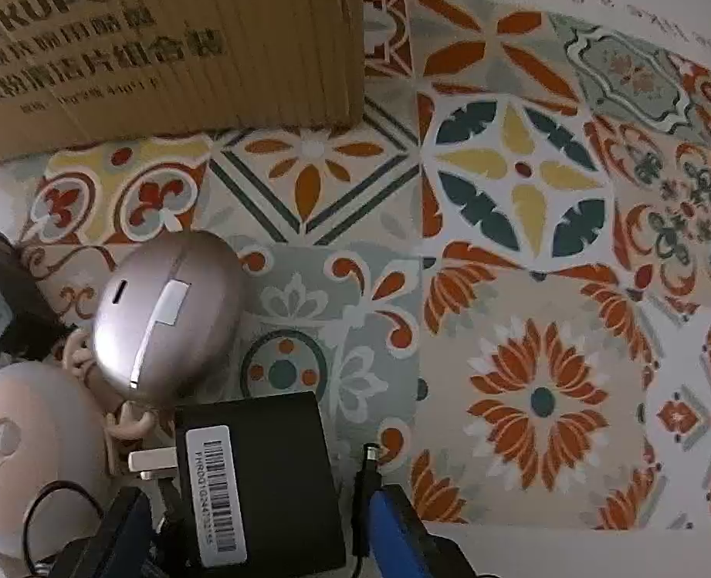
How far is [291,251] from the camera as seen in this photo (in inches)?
6.99

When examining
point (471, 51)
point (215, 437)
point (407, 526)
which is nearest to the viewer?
point (407, 526)

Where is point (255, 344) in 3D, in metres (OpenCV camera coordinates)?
(-0.034, 0.019, 0.162)

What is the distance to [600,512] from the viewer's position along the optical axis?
13.8cm

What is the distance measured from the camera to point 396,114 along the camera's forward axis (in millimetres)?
208

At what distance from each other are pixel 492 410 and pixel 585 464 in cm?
4.0

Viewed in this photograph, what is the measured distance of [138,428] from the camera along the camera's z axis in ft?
0.444

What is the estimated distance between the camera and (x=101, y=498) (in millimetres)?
124

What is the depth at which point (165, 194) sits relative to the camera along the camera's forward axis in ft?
0.627

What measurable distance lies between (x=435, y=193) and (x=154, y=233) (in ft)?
0.377

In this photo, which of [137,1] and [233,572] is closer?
[233,572]

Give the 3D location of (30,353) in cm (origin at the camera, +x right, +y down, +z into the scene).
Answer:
(-12.4, 2.1, 15.1)

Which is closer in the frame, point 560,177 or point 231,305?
point 231,305

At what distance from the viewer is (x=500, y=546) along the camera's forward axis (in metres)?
0.134

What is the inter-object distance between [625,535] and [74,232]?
254 millimetres

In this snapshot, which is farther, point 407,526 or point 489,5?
point 489,5

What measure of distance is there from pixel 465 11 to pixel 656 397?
0.754 ft

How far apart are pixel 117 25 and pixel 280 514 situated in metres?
0.170

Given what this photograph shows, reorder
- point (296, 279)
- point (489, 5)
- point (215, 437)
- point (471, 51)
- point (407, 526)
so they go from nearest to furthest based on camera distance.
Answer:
point (407, 526)
point (215, 437)
point (296, 279)
point (471, 51)
point (489, 5)

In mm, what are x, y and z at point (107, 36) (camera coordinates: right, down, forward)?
(-83, -99, 141)

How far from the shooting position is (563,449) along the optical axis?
0.483 feet

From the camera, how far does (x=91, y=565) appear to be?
66 mm

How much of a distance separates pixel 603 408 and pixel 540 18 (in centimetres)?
23.7
